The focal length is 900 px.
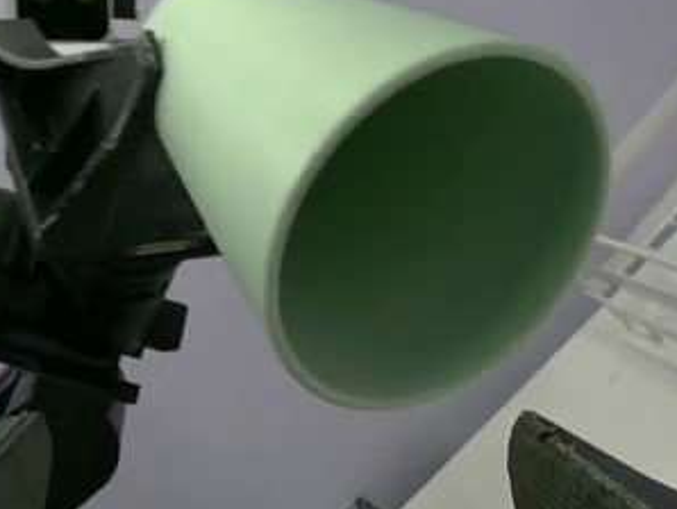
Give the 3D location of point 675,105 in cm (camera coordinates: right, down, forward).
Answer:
(26.1, -11.5, 71.9)

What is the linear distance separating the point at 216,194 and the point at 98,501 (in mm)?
623

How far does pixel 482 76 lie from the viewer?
7.95 inches

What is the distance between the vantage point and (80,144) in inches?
10.77

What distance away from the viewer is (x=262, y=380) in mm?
754

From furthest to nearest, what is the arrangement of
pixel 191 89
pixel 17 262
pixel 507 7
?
pixel 507 7, pixel 17 262, pixel 191 89

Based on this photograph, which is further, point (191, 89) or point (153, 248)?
point (153, 248)

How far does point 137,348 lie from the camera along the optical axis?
0.42 m

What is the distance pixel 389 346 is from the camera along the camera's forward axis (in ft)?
0.70

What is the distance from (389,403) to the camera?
0.20 m

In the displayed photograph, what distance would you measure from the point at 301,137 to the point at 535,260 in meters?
0.07

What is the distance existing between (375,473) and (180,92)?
0.62 meters

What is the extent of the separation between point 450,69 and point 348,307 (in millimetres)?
61

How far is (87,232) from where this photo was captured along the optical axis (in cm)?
28.8

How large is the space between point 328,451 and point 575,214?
0.61 meters

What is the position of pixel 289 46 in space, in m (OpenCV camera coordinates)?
(-0.011, -0.044, 0.194)

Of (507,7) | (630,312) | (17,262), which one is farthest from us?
(507,7)

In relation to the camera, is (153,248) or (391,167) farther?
(153,248)

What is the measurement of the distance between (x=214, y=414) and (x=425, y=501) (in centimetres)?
19.2

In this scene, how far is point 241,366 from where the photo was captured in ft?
2.45

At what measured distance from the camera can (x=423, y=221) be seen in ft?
0.76

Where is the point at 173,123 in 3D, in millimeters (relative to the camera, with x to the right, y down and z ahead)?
(-43, -34, 235)
